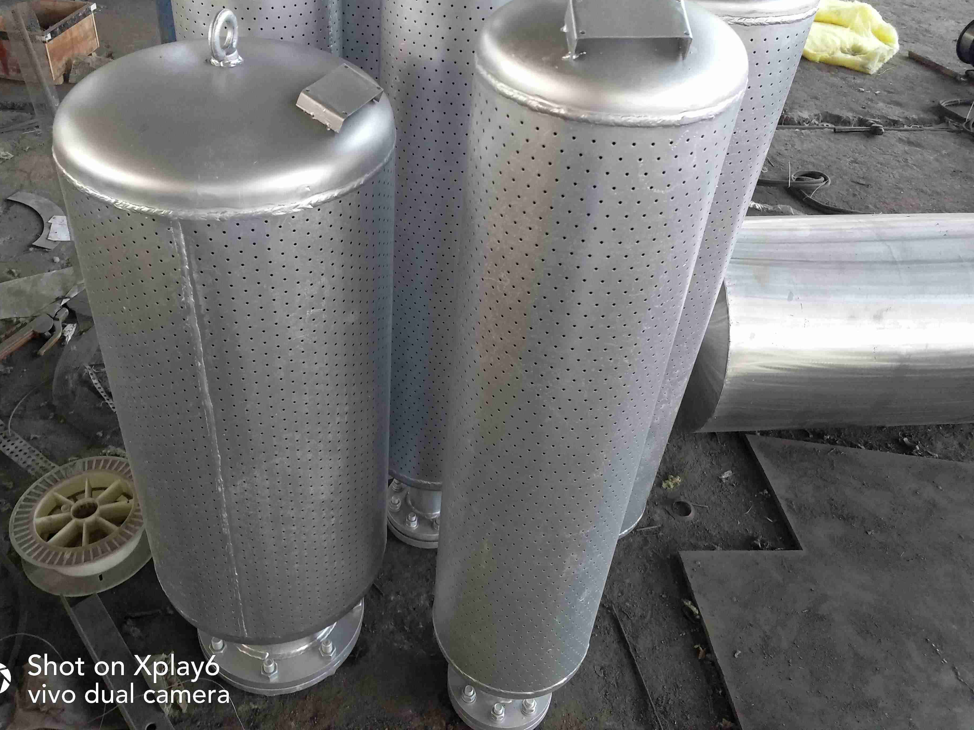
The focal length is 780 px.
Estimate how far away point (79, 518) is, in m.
1.68
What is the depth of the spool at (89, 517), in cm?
173.3
